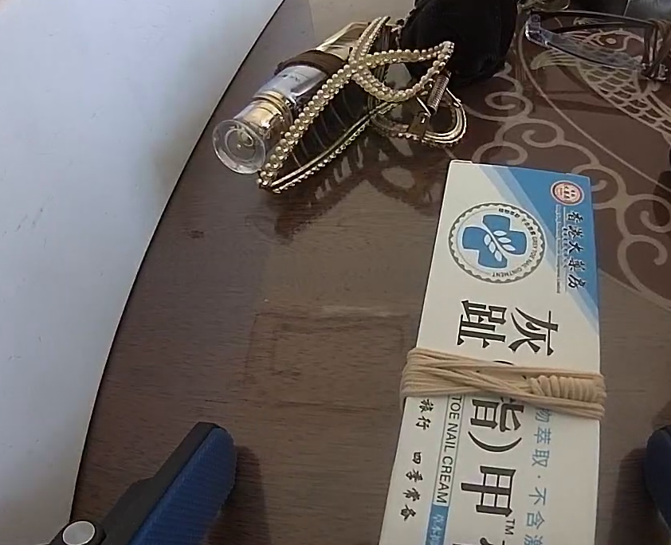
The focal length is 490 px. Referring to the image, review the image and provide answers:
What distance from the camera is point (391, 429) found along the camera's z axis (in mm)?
121

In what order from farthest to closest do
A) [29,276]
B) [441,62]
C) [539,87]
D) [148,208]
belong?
1. [539,87]
2. [148,208]
3. [441,62]
4. [29,276]

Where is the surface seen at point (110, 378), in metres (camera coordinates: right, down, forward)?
(-0.075, 0.033, 0.146)

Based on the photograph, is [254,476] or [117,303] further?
[117,303]

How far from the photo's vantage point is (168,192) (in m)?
0.185

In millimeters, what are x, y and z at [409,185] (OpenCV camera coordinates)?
(25, -31, 170)

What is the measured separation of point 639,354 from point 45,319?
16.6cm

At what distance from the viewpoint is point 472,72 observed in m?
0.185

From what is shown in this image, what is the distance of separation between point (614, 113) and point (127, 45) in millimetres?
194

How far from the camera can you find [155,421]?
134 millimetres

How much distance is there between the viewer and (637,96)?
0.185m

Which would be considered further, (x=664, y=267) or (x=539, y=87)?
(x=539, y=87)

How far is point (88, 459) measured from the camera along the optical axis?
131 mm

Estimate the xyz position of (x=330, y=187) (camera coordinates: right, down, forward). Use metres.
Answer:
(-0.002, -0.030, 0.176)

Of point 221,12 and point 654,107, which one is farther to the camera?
point 221,12

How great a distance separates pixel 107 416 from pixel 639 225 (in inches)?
7.28

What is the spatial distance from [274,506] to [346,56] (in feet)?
0.554

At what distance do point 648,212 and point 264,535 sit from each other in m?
0.159

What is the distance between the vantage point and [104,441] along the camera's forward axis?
0.133 m

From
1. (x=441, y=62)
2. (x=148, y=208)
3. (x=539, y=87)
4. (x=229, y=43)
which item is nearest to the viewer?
(x=441, y=62)

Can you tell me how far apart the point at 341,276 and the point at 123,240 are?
7.6 centimetres

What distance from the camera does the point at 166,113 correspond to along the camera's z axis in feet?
0.585

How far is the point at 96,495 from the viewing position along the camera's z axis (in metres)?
0.123
